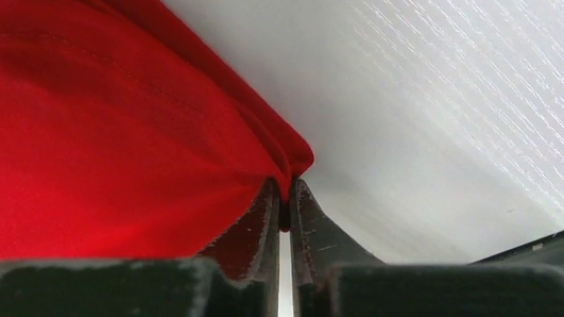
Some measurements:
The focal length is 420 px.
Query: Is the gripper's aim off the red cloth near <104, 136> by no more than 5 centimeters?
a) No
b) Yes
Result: a) No
